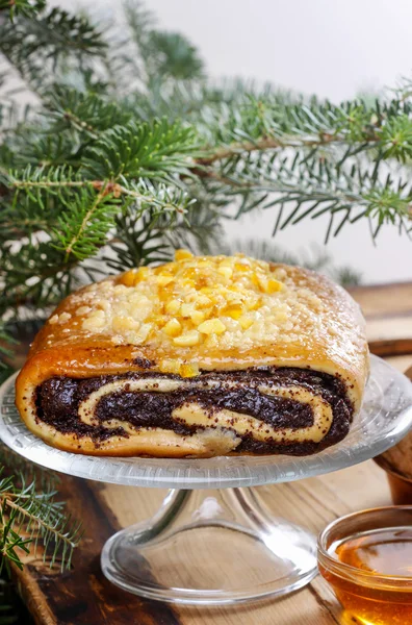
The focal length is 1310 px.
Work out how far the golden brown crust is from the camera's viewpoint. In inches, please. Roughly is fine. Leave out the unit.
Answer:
21
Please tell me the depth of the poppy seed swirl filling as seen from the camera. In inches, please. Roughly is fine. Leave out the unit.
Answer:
21
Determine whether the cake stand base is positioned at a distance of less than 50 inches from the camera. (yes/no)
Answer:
Yes.
